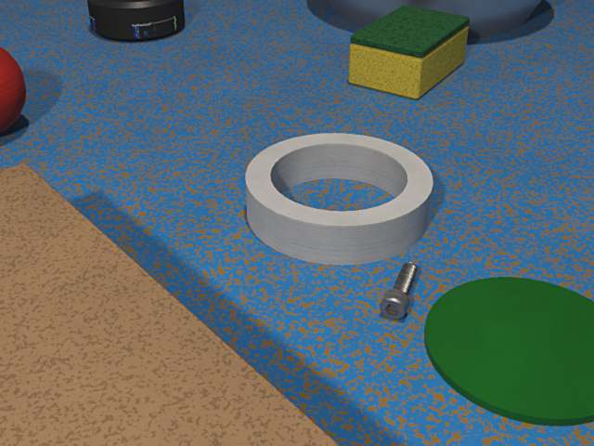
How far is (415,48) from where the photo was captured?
0.544m

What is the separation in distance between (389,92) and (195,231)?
0.741ft

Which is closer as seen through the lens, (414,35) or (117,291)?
(117,291)

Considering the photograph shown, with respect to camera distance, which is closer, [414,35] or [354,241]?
[354,241]

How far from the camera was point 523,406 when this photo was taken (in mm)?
303

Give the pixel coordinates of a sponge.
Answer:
(407,50)

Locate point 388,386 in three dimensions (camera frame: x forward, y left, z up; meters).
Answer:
(0.317, -0.038, -0.069)

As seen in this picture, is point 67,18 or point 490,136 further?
point 67,18

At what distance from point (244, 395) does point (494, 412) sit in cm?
12.0

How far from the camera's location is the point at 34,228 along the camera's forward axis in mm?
314

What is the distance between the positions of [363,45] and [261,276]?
252mm

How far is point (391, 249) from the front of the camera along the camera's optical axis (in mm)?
392

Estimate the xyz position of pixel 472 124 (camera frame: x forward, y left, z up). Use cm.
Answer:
(52.8, -12.3, 6.8)

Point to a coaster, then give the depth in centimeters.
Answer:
(516, 348), 33.1 centimeters

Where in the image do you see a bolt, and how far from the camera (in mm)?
(397, 295), 349 mm

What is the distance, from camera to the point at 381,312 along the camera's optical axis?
0.354 m

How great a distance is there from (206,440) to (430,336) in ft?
0.477

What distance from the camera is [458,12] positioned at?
2.117 ft

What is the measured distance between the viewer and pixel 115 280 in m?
0.285

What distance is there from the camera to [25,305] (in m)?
0.272
